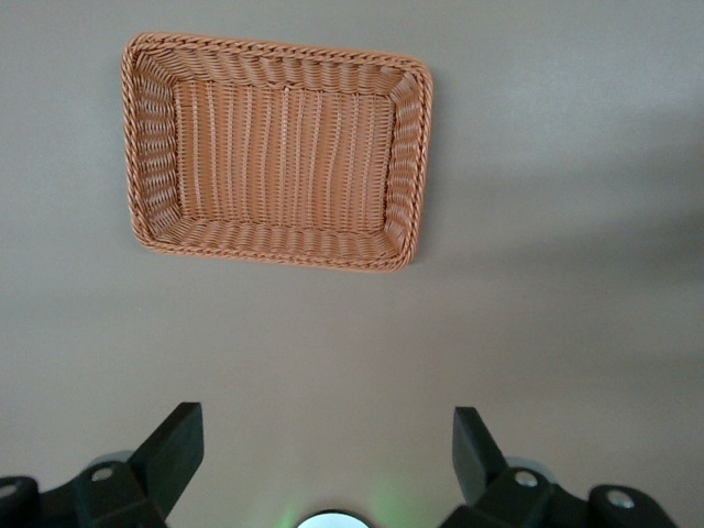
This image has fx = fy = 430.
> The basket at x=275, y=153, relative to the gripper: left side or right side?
Left.
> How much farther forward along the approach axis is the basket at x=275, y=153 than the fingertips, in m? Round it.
0.40 m.
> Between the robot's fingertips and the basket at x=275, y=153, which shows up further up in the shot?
The basket at x=275, y=153.
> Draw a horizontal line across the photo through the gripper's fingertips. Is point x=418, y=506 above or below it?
Below.
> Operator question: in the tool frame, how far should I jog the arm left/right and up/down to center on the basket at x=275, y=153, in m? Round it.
0.09 m left, 0.18 m up.
